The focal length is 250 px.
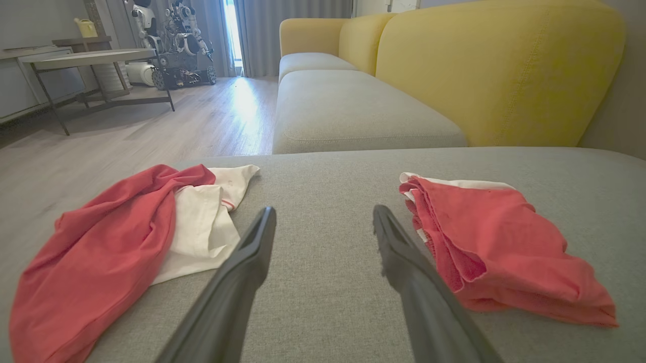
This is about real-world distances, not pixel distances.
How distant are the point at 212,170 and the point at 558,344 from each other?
16.91 inches

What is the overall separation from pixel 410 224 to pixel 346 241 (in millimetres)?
79

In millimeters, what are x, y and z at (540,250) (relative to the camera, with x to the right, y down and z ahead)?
(199, 53, 219)

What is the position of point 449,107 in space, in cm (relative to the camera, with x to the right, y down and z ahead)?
(43.5, -29.4, 83.9)

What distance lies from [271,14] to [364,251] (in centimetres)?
382.0

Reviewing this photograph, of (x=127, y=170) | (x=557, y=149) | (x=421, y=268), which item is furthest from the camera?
(x=127, y=170)

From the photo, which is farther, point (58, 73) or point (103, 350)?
point (58, 73)

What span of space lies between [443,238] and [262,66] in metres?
3.85

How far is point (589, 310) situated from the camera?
19.3 centimetres

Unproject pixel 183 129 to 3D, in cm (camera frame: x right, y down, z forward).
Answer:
(-95.3, -42.8, 166.0)

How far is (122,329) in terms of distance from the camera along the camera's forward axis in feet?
0.66

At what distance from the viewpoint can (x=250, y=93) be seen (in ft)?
8.53

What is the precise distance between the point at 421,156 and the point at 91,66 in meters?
2.81

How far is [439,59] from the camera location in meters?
0.89

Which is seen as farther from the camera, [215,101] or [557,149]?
[215,101]

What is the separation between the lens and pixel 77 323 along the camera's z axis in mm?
181

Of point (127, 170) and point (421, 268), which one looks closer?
point (421, 268)

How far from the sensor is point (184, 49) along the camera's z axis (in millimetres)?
2814

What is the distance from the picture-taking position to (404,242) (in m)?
0.09

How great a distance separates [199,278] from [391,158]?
1.186ft

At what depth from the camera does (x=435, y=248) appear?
210 millimetres

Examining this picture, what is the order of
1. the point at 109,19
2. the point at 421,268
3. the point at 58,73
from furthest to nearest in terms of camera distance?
the point at 109,19 > the point at 58,73 > the point at 421,268

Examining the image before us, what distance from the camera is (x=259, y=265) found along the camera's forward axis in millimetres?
82
